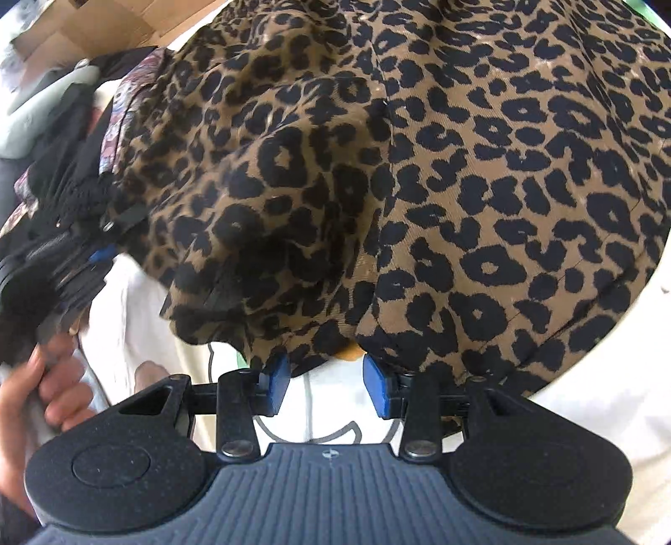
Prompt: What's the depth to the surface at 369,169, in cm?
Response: Around 16.8cm.

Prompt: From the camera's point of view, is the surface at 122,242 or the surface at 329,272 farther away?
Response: The surface at 122,242, I'd say.

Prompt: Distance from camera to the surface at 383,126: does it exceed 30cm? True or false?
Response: false

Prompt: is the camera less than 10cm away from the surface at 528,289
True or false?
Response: false

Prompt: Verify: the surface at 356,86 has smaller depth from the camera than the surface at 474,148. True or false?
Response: false

